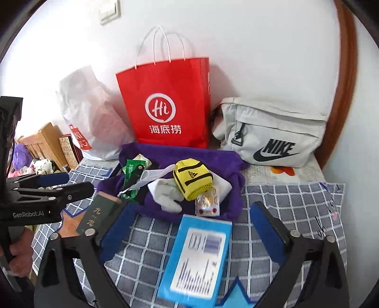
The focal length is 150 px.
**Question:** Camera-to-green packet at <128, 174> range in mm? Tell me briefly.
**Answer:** Its depth is about 364 millimetres.

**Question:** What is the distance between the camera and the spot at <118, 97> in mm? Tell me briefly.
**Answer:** 460 millimetres, roughly.

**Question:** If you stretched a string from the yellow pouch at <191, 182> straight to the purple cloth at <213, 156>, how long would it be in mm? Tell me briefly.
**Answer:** They're about 140 millimetres apart.

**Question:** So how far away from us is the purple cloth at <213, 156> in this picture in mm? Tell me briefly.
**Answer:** It's roughly 401 millimetres from the lens.

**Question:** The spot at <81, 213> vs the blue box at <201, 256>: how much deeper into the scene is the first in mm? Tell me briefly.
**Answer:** The spot at <81, 213> is farther by 116 millimetres.

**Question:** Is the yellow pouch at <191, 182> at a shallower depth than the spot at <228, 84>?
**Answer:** yes

